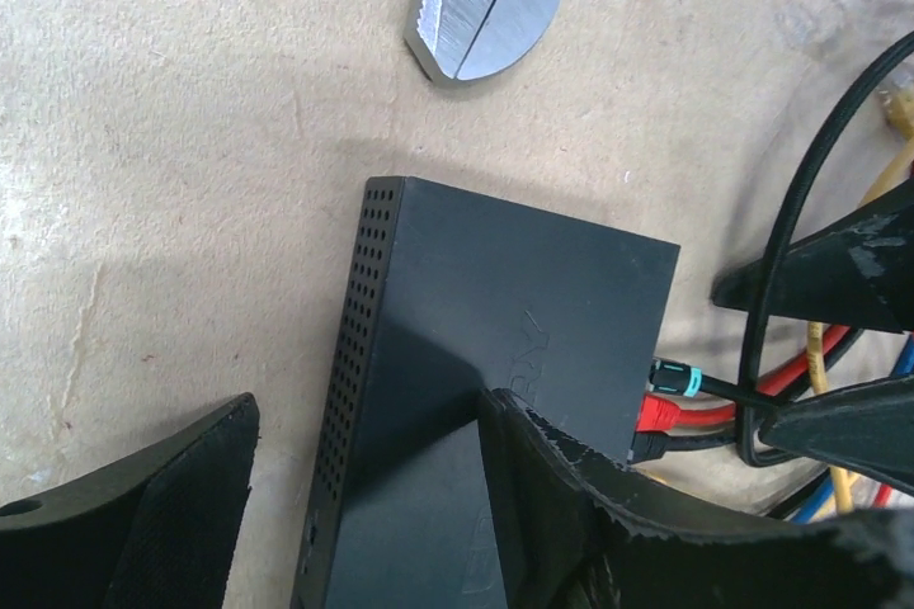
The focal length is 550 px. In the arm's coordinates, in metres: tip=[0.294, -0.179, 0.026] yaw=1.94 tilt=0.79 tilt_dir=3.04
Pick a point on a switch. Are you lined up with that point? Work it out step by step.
Switch: pixel (494, 291)
Going straight down, the gripper lands at: (376, 398)
Gap right in the image ≈ 0.031 m
Gap up in the image ≈ 0.029 m
Image right, in the arm's axes = (cos(yaw), sin(yaw)) = (cos(1.94), sin(1.94)) = (-0.361, 0.933)
Image up, in the arm's axes = (-sin(yaw), cos(yaw)) = (-0.933, -0.361)
Move = gap right · image right + gap up · image up = 0.031 · (-0.361, 0.933) + 0.029 · (-0.933, -0.361) = (-0.038, 0.018) m
New position = tip + move = (0.294, -0.179) + (-0.038, 0.018) = (0.256, -0.161) m
Distance to move = √((-0.038)² + 0.018²) = 0.042 m
Lined up (within 0.02 m)? 0.042 ≥ 0.02, so no
